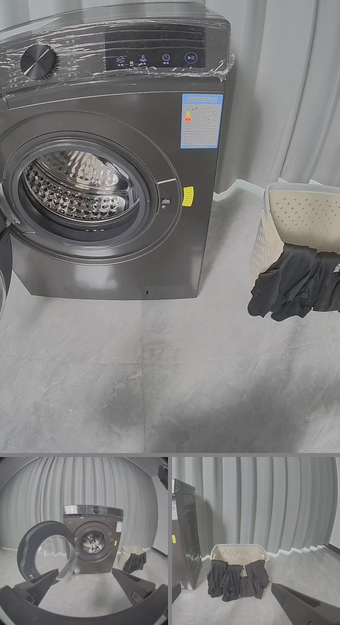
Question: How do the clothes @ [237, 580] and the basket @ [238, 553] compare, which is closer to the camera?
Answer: the clothes

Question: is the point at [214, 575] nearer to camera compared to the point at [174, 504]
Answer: nope

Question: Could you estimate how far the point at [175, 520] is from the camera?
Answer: 41.2 centimetres

